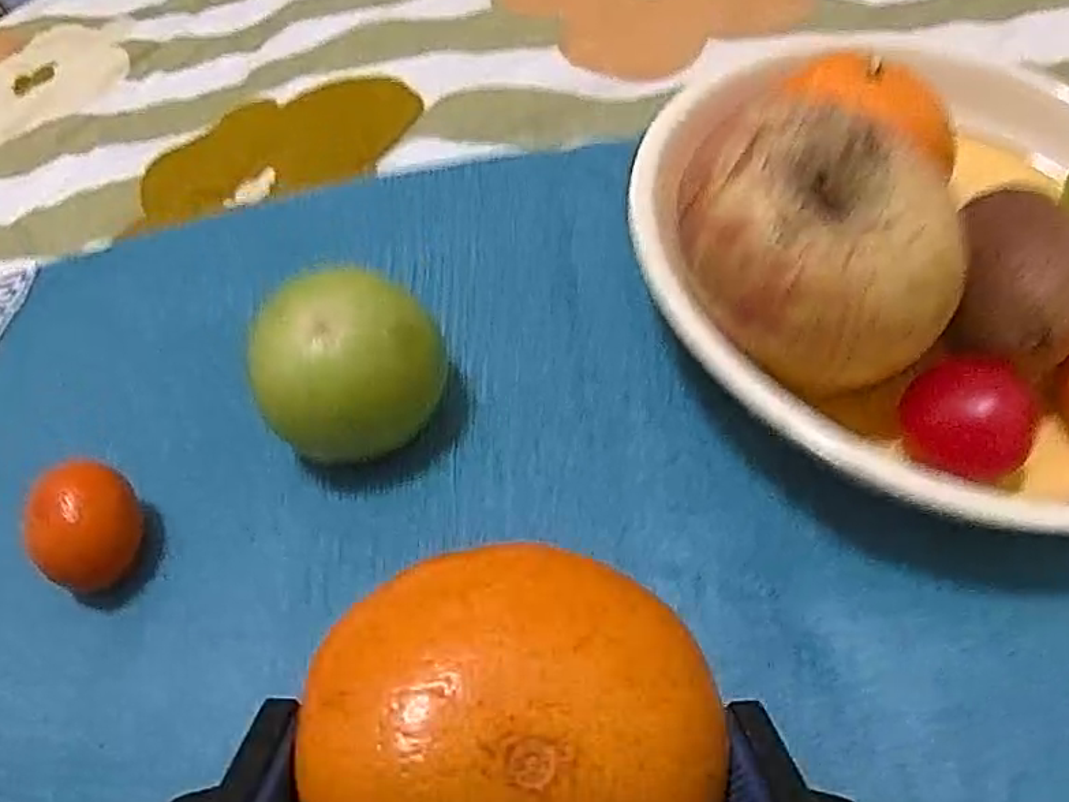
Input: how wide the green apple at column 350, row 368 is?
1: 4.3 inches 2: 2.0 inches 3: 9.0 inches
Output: 2
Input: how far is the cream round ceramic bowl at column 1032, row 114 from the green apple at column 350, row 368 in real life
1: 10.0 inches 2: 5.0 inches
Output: 1
